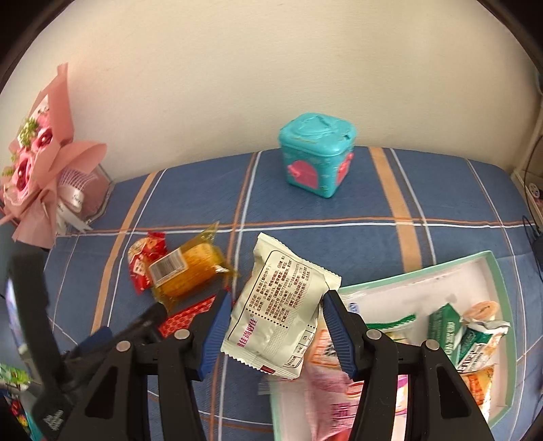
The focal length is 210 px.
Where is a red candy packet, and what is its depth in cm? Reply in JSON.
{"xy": [143, 258], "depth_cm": 21.5}
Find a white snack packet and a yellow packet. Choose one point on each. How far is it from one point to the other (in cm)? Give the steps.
White snack packet: pixel (282, 305), depth ≈ 11.5 cm
Yellow packet: pixel (190, 271), depth ≈ 19.8 cm
Difference in the image plane ≈ 9.0 cm
Depth difference = 19.8 - 11.5 = 8.3 cm
Straight-line distance = √(difference in the image plane² + depth difference²) = √(9.0² + 8.3²) = 12.2 cm
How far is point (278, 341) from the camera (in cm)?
10.9
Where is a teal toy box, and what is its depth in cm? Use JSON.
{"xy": [316, 159], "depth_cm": 21.4}
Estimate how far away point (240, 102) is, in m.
0.294
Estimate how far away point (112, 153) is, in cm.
35.9
